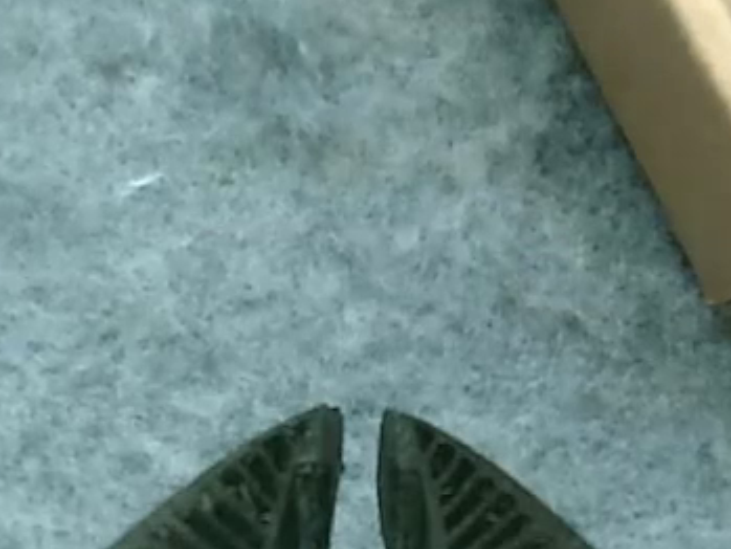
Now find how far pixel 589,200 is from pixel 411,369.
A: 3.7 centimeters
B: 5.7 centimeters
A

So how far away from us is pixel 411,369 in this picture?
A: 6.8 centimeters
B: 9.8 centimeters
C: 19.9 centimeters
D: 13.9 centimeters
D

At what distance from the camera does pixel 11,384 appear?
A: 24.3 centimeters
B: 41.2 centimeters
C: 14.4 centimeters
D: 8.5 centimeters
C

Where along the depth axis is pixel 124,441, counting from the camera?
A: 14.1 centimeters
B: 22.6 centimeters
A

Work out how far pixel 11,384 is from pixel 124,441.
1.9 centimeters

In this picture, how far from the camera is pixel 313,508?
A: 6.9 centimeters
B: 11.1 centimeters
B

